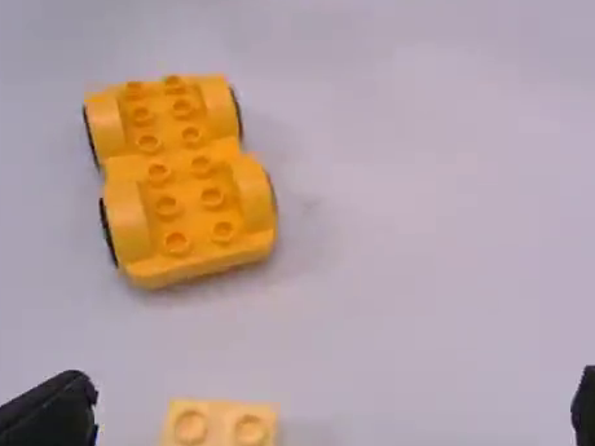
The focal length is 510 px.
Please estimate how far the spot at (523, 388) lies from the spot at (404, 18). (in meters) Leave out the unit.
0.233
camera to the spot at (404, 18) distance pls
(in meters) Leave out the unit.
0.314
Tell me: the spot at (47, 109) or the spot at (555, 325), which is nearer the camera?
spot at (555, 325)
